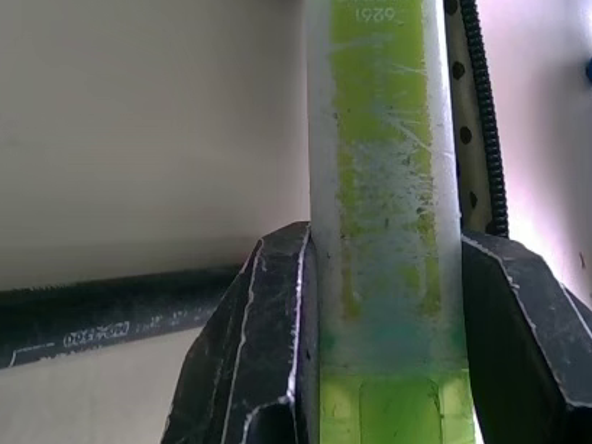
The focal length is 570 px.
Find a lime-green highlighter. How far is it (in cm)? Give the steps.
Position in the image: (395, 392)
Edge pixels: (311, 232), (457, 226)
Span in pixels = sqrt((457 - 311)^2 + (232 - 226)^2) = 146 px
Physical span: about 2.3 cm
Distance from the camera = focal length * physical span / span in pixels = 570 * 2.3 / 146 = 9.0 cm
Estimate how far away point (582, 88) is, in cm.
45.9
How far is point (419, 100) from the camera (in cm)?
9.1
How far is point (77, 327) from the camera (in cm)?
12.8
